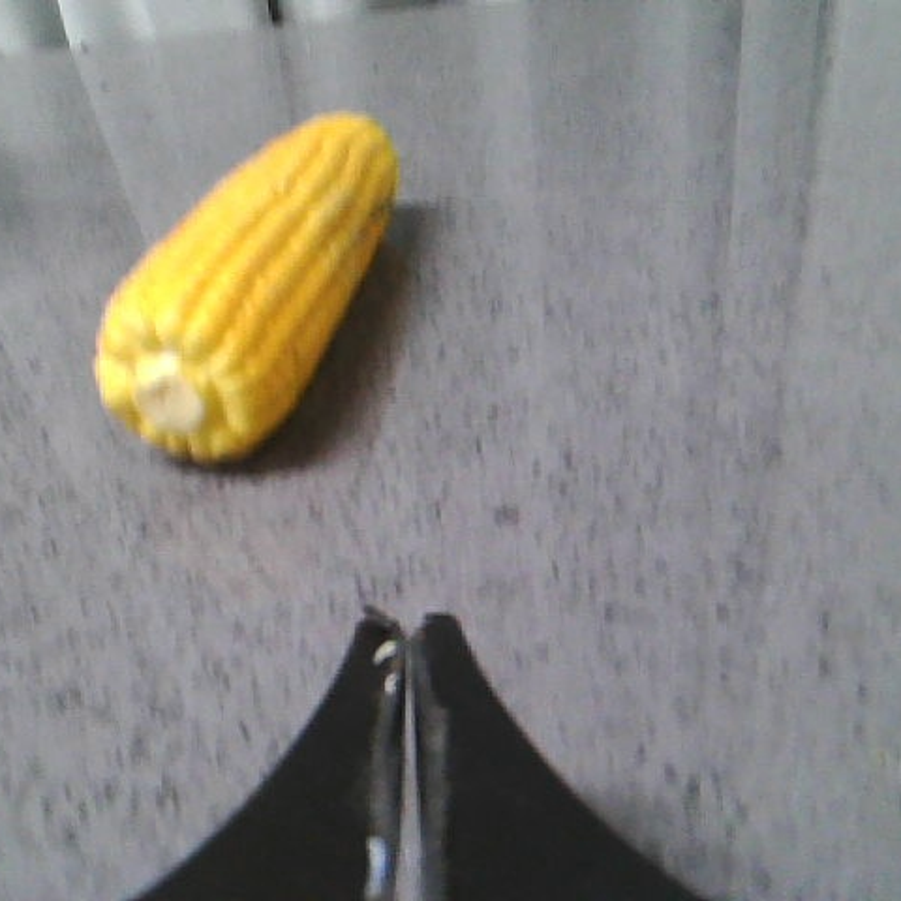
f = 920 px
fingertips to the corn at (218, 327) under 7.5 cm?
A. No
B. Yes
A
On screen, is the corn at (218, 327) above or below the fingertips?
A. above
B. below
A
